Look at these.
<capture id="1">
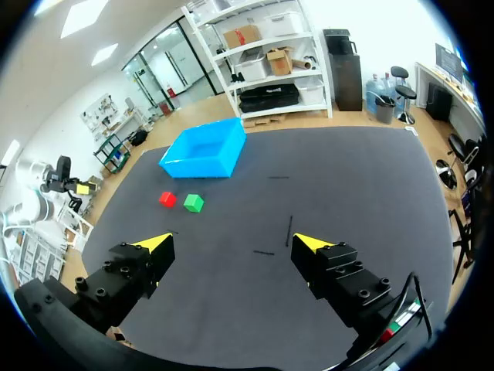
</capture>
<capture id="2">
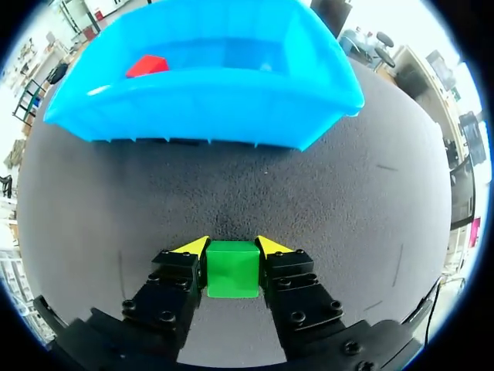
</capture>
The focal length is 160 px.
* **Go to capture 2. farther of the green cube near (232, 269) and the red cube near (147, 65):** the red cube
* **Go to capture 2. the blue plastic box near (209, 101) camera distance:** 0.07 metres
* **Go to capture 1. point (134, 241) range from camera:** 0.38 metres
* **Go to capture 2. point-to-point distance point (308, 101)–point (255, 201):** 0.07 metres
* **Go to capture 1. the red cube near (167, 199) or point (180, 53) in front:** the red cube near (167, 199)
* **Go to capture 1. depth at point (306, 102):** 1.54 metres
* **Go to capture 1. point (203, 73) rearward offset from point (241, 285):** 2.95 metres
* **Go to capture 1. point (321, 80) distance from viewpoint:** 1.38 metres
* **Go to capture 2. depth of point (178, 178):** 0.12 metres
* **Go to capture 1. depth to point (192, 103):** 3.71 metres
